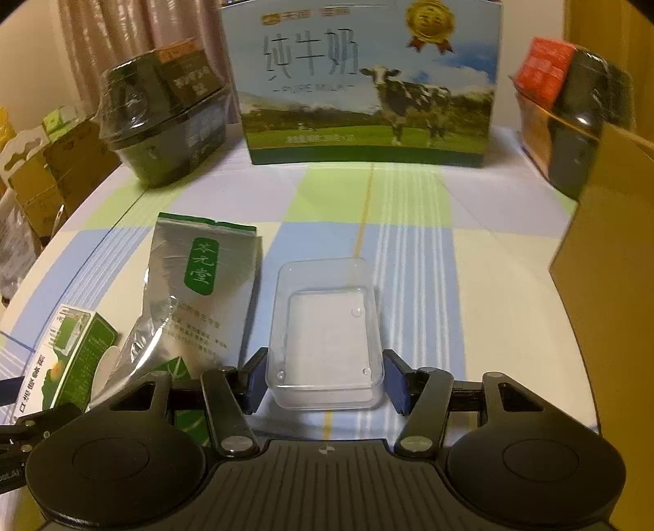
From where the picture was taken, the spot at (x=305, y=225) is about 25.5 centimeters away.
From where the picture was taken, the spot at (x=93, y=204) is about 34.5 centimeters away.
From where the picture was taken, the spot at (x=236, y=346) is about 17.1 centimeters away.
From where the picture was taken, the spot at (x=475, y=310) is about 18.4 centimeters away.
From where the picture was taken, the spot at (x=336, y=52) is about 22.9 centimeters away.
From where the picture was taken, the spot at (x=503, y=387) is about 7.7 centimeters away.
